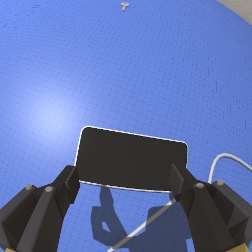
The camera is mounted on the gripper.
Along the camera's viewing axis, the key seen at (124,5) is 268 millimetres out.
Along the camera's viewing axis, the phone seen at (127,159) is 172 millimetres out.
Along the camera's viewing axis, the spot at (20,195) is 64 millimetres out.
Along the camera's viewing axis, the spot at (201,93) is 227 millimetres out.
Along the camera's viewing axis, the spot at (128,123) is 193 millimetres out.
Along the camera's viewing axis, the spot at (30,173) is 156 millimetres out.
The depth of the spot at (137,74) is 216 millimetres.
